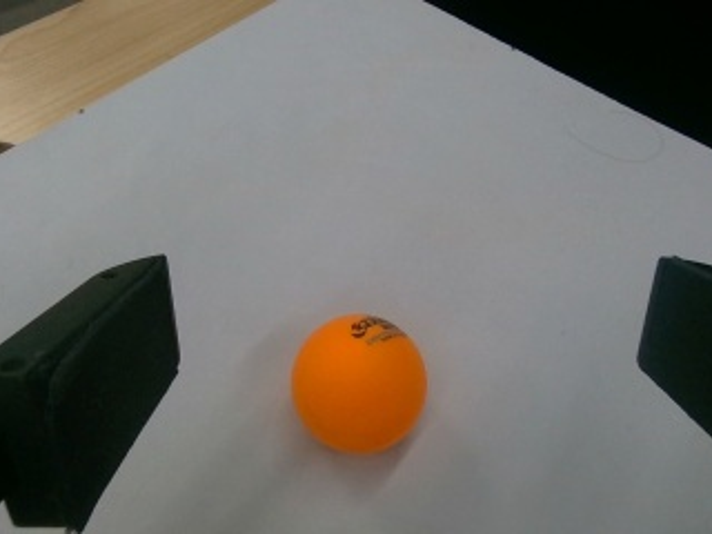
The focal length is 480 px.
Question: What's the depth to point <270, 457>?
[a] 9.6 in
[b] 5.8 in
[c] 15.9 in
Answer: [b] 5.8 in

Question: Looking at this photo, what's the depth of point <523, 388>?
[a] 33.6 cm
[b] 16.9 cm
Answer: [b] 16.9 cm

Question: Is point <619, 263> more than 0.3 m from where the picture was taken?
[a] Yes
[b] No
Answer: [b] No

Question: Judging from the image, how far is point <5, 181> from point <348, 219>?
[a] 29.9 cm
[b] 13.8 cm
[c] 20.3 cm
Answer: [b] 13.8 cm

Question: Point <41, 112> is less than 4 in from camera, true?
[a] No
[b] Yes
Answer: [a] No

